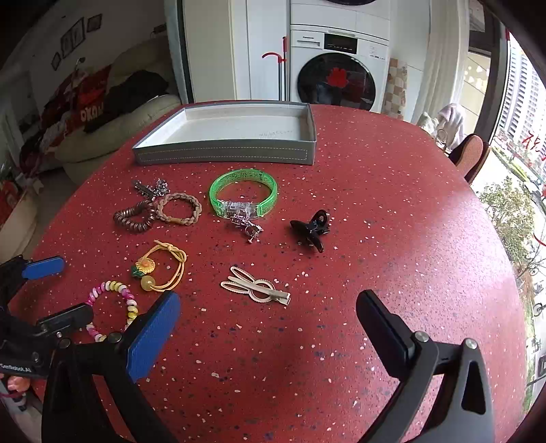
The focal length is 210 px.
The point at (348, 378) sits 11.2 centimeters from the camera.
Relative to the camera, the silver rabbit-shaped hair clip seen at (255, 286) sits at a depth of 16.0 centimeters.
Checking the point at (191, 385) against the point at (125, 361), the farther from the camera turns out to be the point at (191, 385).
